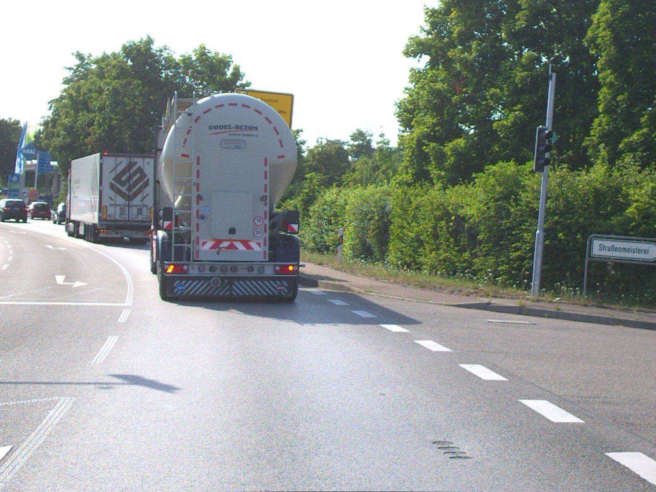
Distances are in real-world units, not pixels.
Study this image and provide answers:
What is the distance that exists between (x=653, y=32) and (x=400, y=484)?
2447 centimetres

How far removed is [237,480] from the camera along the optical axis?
8364 millimetres

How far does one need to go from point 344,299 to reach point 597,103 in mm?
11514

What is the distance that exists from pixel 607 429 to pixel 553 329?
11599 mm

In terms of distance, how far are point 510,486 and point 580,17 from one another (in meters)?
29.2

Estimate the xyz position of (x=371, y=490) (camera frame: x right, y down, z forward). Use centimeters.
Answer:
(25, 139, 808)

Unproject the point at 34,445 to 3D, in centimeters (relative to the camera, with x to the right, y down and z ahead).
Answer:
(-198, 134, 952)

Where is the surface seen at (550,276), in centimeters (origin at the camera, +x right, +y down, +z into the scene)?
(434, 59, 2741)

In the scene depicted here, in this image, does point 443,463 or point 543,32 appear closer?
point 443,463

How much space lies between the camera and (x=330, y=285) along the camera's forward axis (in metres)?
31.0

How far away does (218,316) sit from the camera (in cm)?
2184

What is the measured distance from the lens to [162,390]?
41.1ft

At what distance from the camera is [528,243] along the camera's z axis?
95.6ft

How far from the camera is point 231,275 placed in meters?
24.8

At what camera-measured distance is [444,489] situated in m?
8.05

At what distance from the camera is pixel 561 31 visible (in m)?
35.8

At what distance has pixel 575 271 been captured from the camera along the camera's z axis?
28256mm

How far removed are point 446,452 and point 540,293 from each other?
1837 cm

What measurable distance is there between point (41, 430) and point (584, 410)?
449cm

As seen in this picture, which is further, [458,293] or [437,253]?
[437,253]

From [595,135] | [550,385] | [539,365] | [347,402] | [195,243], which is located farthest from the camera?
[595,135]

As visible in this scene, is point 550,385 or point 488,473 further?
point 550,385

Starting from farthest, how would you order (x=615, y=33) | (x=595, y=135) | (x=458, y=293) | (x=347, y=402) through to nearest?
(x=595, y=135) > (x=615, y=33) > (x=458, y=293) > (x=347, y=402)
